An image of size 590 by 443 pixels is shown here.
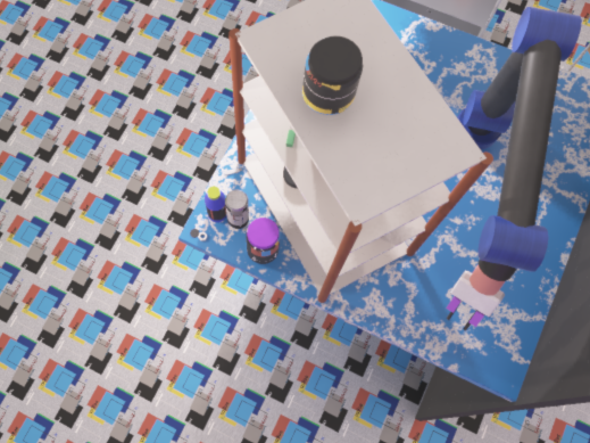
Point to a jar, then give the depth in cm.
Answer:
(332, 75), 96.1 cm

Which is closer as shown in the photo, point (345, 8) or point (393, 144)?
point (393, 144)

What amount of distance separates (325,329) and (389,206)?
4.771 ft

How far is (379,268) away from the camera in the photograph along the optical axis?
1519 millimetres

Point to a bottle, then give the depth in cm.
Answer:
(215, 204), 143.5 cm

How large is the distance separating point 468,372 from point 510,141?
537 mm

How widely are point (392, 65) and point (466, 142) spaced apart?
181mm

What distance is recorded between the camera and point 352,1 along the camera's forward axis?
1.132 m

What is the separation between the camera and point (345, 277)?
4.929 feet

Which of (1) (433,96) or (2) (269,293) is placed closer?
(1) (433,96)

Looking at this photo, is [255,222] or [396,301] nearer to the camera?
[255,222]

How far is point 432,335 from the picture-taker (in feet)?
4.850

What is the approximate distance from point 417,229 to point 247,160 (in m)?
0.473

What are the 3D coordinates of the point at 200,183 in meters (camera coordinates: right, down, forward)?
(-0.389, -0.155, 2.562)

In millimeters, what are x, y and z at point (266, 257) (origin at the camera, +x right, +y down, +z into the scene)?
(-66, 85, 1456)

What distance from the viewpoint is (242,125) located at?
4.600 feet

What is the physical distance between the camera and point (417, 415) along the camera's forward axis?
2288mm

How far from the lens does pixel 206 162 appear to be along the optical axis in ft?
8.516

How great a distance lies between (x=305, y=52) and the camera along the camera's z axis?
1.092 m
